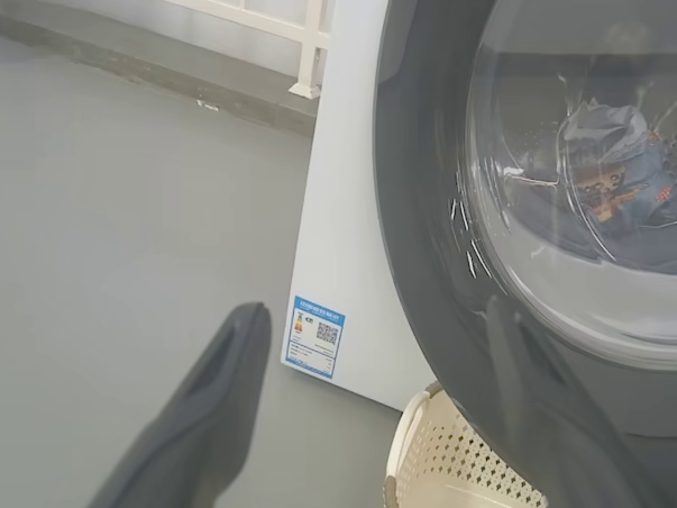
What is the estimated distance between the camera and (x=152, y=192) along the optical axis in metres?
1.11

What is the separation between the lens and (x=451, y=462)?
0.64 meters

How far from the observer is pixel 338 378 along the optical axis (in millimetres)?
707

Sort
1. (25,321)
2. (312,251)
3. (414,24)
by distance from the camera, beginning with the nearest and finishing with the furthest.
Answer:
(414,24)
(312,251)
(25,321)

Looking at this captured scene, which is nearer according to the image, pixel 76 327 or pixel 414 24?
pixel 414 24

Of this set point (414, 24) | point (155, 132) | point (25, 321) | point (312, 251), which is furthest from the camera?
point (155, 132)

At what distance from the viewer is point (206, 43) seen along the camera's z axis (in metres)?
1.55

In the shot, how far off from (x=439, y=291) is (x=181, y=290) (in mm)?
480

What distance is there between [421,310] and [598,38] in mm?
295

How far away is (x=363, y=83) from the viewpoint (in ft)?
1.70

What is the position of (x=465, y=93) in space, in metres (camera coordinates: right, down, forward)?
(0.116, -0.145, 0.488)

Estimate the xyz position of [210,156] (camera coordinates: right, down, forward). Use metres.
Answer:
(-0.283, -0.217, 1.270)

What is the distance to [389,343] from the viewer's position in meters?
0.65

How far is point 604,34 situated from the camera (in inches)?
17.80

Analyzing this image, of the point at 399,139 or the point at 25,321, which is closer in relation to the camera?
the point at 399,139

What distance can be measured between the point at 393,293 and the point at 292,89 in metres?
0.97

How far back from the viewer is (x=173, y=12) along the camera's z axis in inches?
60.95

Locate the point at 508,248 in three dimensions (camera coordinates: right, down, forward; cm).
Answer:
(17.5, -0.4, 54.6)

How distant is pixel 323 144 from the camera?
0.56 metres

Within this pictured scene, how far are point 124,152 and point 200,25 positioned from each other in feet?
1.70

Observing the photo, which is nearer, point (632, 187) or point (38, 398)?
point (632, 187)

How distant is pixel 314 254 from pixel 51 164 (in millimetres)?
759

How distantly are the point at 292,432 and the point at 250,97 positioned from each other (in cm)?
97.9
